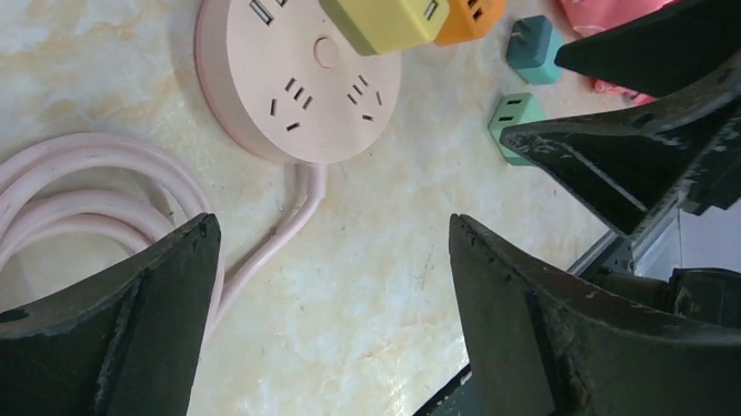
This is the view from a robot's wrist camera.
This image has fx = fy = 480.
A robot reported the yellow plug at <382, 0> as the more distant object compared with the teal plug at <520, 111>. Was that report accurate?
[A] no [B] yes
[A] no
Would a rightward swipe starting at the teal plug at <520, 111>, as seen by the camera, head toward the yellow plug at <382, 0>?
[A] yes [B] no
[B] no
If a portrait-mode effect kept the foreground crisp and blurred the background, which of the yellow plug at <382, 0> or the teal plug at <520, 111> would end up sharper?
[A] the teal plug [B] the yellow plug
[B] the yellow plug
If the picture stays fixed, which way must the frame move to put the teal plug at <520, 111> in the centre, left or right?
[A] left [B] right
[B] right
